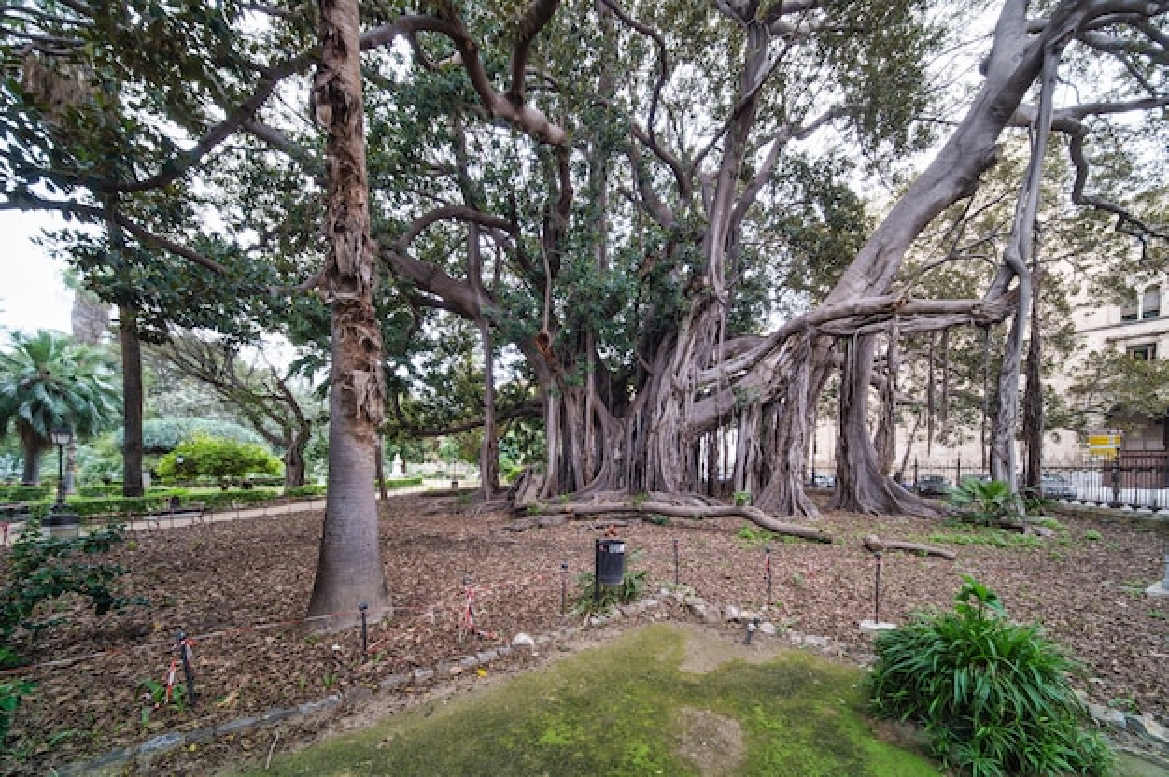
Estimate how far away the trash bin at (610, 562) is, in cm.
403.5
